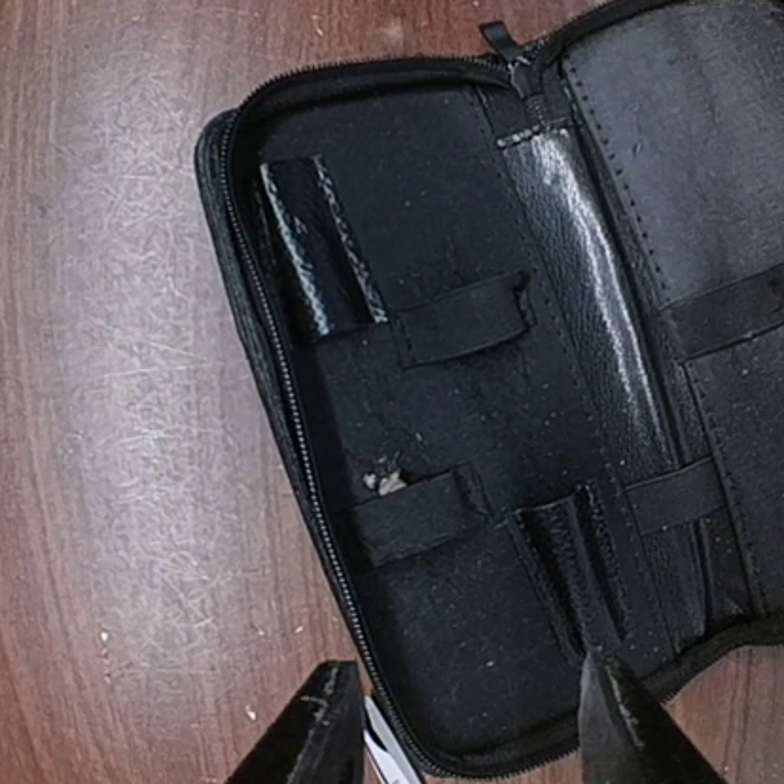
tool tip to the black case seen at (589, 326) (centimeters)	12.2
